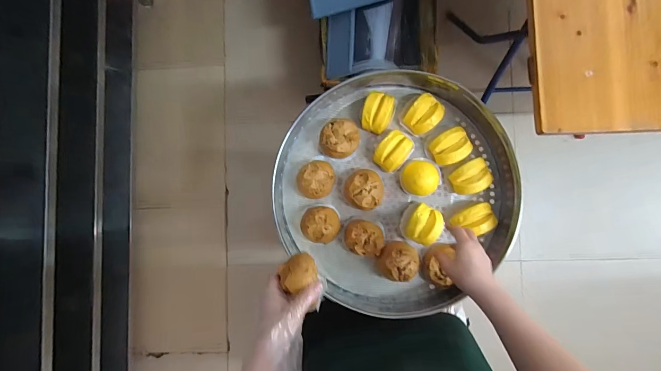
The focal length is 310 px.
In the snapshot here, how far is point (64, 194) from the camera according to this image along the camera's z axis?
0.95m

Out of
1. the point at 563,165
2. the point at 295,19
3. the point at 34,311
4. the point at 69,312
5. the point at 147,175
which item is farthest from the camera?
the point at 563,165

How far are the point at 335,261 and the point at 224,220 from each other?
2.567 feet

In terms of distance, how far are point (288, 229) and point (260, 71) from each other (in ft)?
3.11

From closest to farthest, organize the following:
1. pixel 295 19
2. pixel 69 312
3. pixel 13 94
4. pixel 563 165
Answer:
pixel 13 94
pixel 69 312
pixel 295 19
pixel 563 165

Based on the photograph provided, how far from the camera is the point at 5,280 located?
2.589ft

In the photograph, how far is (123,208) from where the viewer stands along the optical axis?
1.22 metres

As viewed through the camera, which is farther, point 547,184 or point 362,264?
point 547,184

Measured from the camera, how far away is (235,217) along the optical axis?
1.36 metres

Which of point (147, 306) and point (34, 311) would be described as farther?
point (147, 306)

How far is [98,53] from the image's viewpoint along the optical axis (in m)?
1.07

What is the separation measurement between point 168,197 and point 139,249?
0.24 metres

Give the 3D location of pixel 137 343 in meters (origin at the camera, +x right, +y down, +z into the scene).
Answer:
(-0.790, 0.647, 1.268)

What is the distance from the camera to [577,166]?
1.53 metres

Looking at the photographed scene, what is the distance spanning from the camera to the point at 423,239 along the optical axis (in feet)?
2.25

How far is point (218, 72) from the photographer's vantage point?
52.14 inches

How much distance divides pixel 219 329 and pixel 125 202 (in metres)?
0.65

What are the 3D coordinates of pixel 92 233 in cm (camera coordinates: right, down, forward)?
(-80.7, 16.5, 104.9)

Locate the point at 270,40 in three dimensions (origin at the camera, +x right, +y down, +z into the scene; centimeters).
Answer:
(-27.5, -66.9, 142.6)

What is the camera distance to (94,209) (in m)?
1.06

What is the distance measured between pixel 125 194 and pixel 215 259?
0.44m

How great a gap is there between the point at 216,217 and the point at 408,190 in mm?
940

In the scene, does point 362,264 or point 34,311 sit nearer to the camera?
point 362,264
